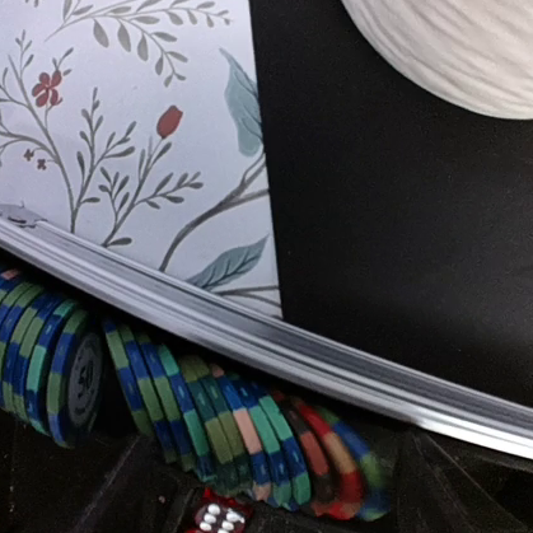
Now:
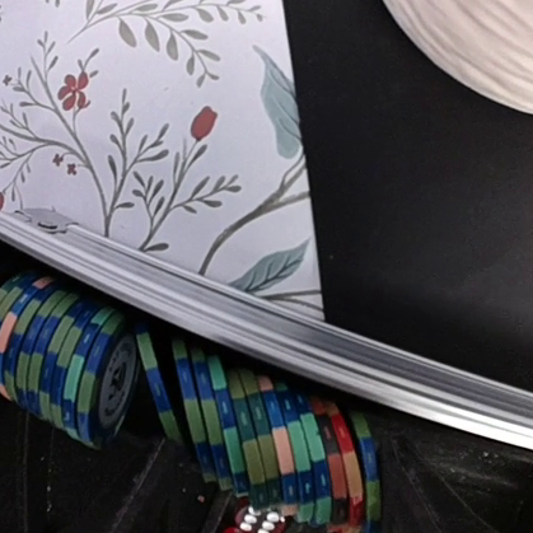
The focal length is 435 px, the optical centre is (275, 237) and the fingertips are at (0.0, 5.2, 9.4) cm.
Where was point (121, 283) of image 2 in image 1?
[88, 276]
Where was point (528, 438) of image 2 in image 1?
[487, 436]
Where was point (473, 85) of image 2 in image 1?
[429, 87]
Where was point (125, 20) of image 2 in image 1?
[99, 22]
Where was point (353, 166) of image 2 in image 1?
[311, 164]
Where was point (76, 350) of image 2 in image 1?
[39, 340]
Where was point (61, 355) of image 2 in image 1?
[24, 344]
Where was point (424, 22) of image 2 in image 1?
[380, 25]
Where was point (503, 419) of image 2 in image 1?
[467, 419]
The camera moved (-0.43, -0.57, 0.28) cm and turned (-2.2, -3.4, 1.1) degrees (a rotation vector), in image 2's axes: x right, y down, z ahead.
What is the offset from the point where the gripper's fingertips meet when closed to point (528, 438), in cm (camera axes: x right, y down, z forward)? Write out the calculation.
Same point in image 1: (487, 436)
Lens distortion: too large to triangulate
Estimated depth ~ 8.5 cm
Right of the camera ~ 6.1 cm
Down from the camera ~ 4.9 cm
From the fingertips = (right, down, depth) - fingertips = (6.1, 4.9, 8.5) - (0.0, 5.2, 9.4) = (6.1, -0.3, -0.9) cm
Between the fingers? no
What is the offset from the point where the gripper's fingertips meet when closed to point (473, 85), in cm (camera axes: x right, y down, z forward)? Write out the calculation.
Same point in image 1: (429, 87)
Lens distortion: too large to triangulate
Estimated depth ~ 9.8 cm
Right of the camera ~ 5.1 cm
Down from the camera ~ -3.9 cm
From the fingertips = (right, down, depth) - fingertips = (5.1, -3.9, 9.8) - (0.0, 5.2, 9.4) = (5.1, -9.1, 0.4) cm
Between the fingers? no
